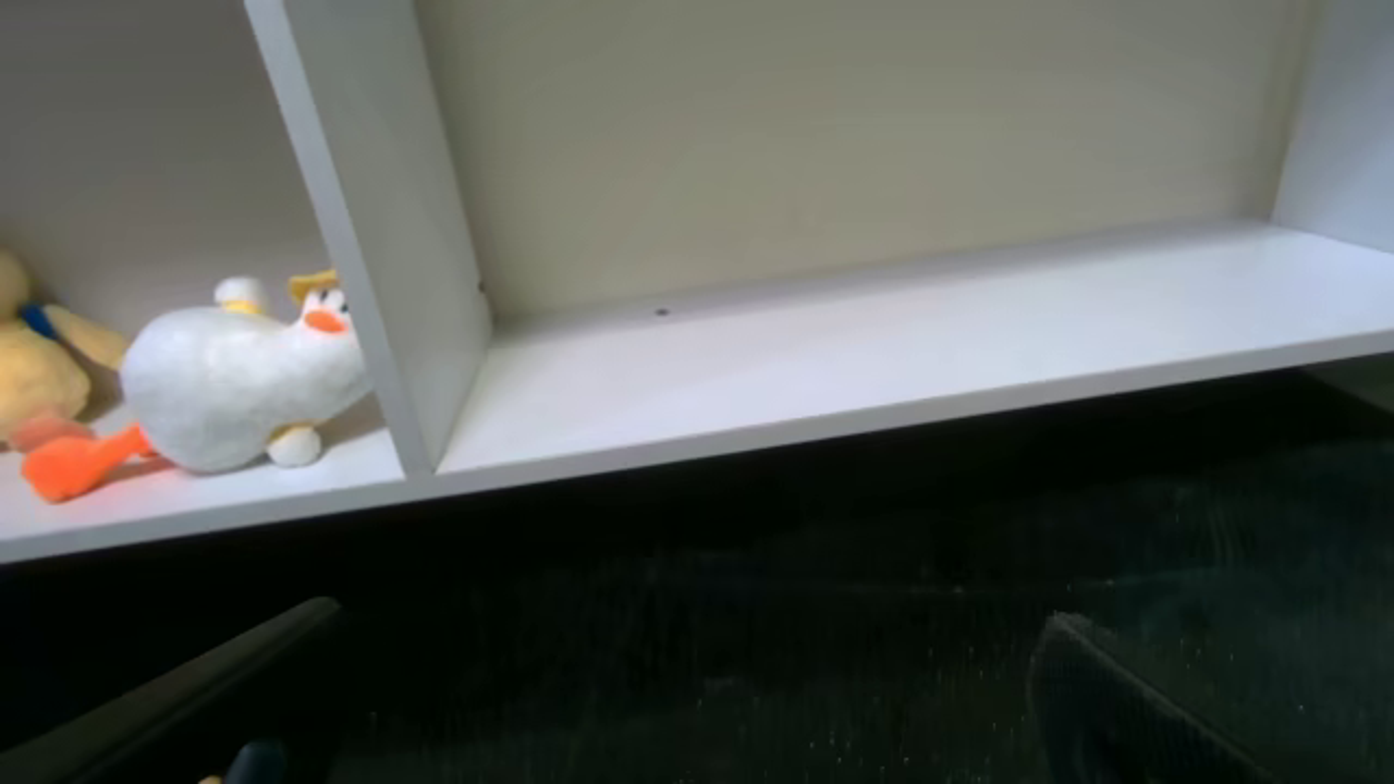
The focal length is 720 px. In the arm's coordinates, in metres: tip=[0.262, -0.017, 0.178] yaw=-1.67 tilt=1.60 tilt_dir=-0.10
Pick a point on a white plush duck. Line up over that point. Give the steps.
White plush duck: pixel (229, 393)
Going straight down, the gripper lands: below the image
Gap right in the image ≈ -0.206 m
Gap up in the image ≈ 0.189 m
Image right, in the arm's axes = (cos(yaw), sin(yaw)) = (cos(-1.67), sin(-1.67)) = (-0.099, -0.995)
Image up, in the arm's axes = (-sin(yaw), cos(yaw)) = (0.995, -0.099)
Move = gap right × image right + gap up × image up = -0.206 × (-0.099, -0.995) + 0.189 × (0.995, -0.099) = (0.208, 0.186) m
New position = tip + move = (0.262, -0.017) + (0.208, 0.186) = (0.470, 0.169) m
Length of the move = √(0.208² + 0.186²) = 0.279 m
Lined up to begin with (within 0.02 m)? 0.279 ≥ 0.02, so no
